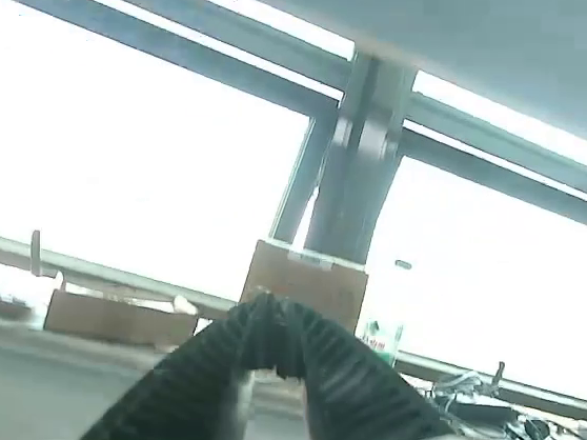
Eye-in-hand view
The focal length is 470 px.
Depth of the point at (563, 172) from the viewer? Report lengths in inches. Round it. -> Estimated at 37 in.
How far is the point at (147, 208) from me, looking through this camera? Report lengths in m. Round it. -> It's roughly 0.87 m from the lens.
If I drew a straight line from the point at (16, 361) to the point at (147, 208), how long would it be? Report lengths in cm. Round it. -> ~33 cm
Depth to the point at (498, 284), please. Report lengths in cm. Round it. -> 99 cm, roughly.
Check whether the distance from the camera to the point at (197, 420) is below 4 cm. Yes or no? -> No.
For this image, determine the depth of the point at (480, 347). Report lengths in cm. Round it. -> About 100 cm from the camera.
